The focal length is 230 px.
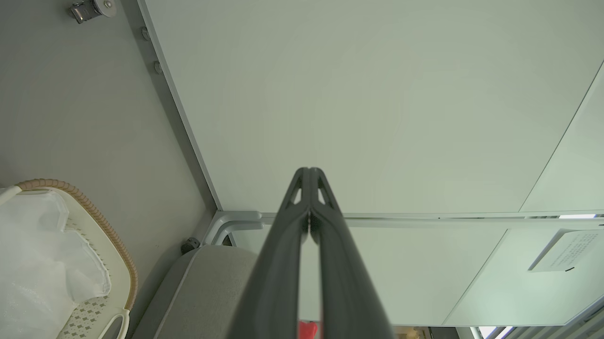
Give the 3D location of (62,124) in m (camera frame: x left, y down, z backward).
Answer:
(0.466, -0.072, -0.424)

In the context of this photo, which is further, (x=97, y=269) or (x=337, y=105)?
(x=337, y=105)

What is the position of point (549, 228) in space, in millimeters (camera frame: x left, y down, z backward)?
(-926, 251, -809)

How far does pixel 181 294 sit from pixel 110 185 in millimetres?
336

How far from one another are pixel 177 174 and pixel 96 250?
0.40 m

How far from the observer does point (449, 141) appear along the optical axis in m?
0.66

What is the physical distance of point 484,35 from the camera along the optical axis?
0.51 metres

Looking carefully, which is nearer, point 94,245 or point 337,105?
point 94,245

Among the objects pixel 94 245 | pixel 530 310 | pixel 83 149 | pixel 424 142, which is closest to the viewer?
pixel 94 245

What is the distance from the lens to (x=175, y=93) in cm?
65.9

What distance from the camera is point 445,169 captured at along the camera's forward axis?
0.72 metres

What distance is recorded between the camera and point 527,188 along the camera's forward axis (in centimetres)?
73.4

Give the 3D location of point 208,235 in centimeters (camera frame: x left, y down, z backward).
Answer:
(35.7, 28.4, -88.1)

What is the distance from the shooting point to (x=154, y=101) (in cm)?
67.1

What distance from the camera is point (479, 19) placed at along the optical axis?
490 millimetres

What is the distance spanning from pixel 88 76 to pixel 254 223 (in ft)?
2.25

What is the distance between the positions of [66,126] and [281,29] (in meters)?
0.50

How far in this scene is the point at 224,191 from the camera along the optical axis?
86.3 cm

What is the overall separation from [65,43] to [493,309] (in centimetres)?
194.1

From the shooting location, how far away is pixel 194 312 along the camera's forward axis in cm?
55.9

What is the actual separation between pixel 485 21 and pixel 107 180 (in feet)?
3.05

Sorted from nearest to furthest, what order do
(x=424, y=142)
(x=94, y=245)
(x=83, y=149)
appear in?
(x=94, y=245) → (x=83, y=149) → (x=424, y=142)

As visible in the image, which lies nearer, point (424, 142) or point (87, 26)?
point (87, 26)
